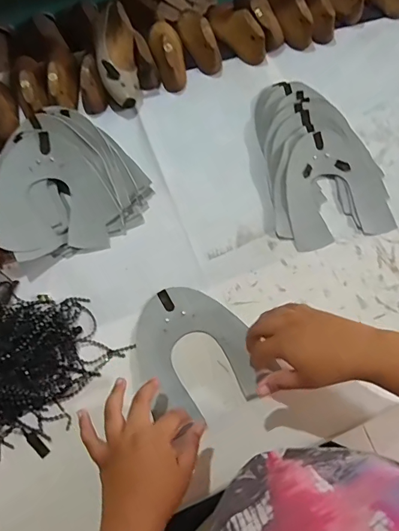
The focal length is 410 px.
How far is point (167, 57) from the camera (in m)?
0.638
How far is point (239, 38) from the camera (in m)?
0.659
